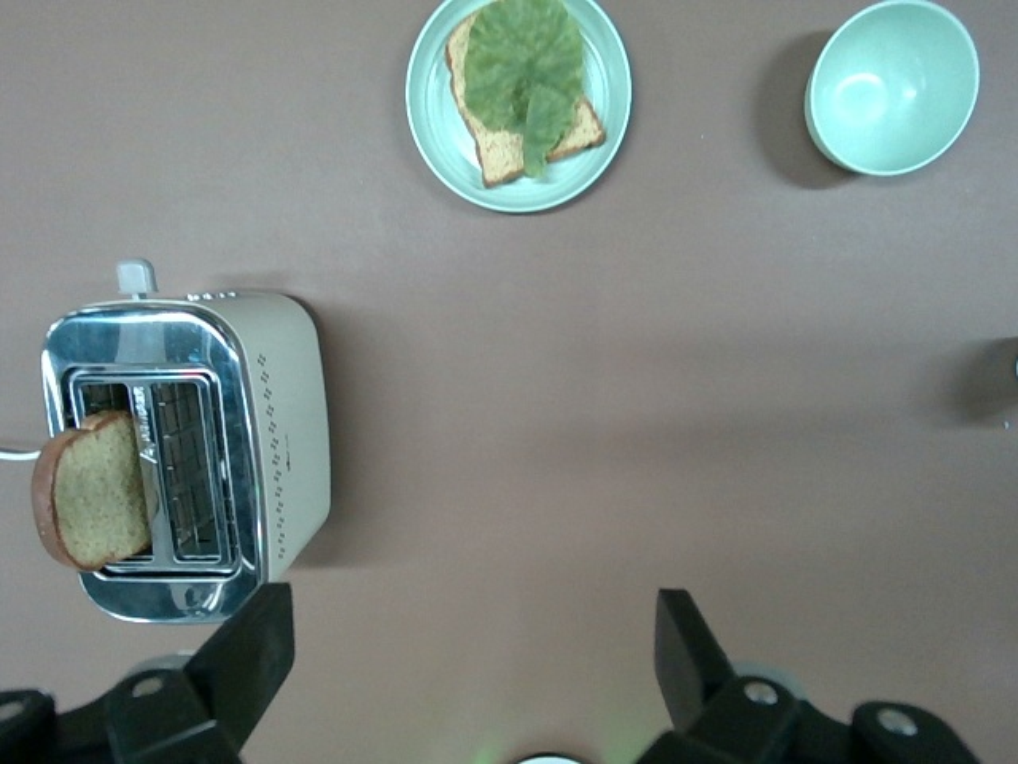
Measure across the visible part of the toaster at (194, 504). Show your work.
Actual size ≈ 25.2 cm
Edges: (175, 299), (205, 621)
Size in the image = √((205 - 175)² + (621 - 299)²) = 323 px
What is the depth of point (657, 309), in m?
0.60
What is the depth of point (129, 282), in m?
0.47
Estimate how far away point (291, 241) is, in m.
0.60
